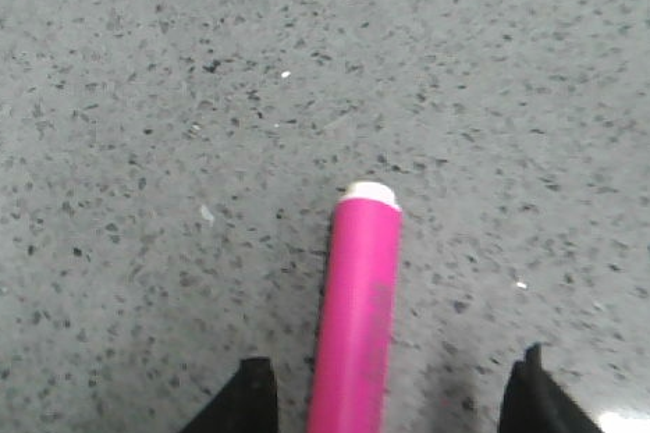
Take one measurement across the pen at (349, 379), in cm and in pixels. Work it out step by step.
Physical span ≈ 1.5 cm
Edges: (314, 376), (384, 382)
Apparent span = √((384 - 314)² + (382 - 376)²) = 70 px
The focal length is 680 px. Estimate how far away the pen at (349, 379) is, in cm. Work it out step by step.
Distance from the camera = focal length · physical span / apparent span = 680 · 1.5 / 70 = 14.6 cm
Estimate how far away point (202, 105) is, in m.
0.182
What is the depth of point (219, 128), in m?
0.179
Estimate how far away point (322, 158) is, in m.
0.175
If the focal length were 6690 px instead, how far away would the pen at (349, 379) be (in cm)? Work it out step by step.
Distance from the camera = focal length · physical span / apparent span = 6690 · 1.5 / 70 = 143.4 cm
